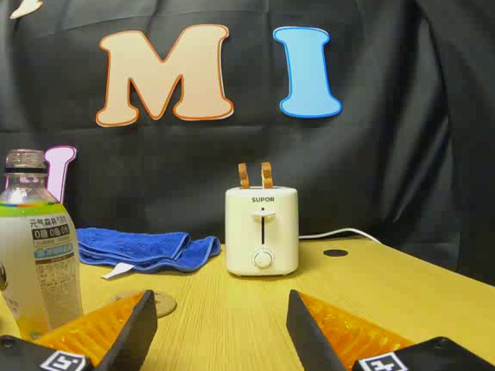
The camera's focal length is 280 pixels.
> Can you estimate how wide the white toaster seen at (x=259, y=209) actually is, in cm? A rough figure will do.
Looks like 13 centimetres.
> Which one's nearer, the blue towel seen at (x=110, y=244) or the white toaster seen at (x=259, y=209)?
The white toaster, I think.
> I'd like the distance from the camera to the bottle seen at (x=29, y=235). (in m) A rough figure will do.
It's 0.13 metres away.
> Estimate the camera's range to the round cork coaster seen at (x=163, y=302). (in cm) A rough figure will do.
It's roughly 36 centimetres from the lens.
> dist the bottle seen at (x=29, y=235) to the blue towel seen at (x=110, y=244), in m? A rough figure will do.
The distance is about 0.48 metres.
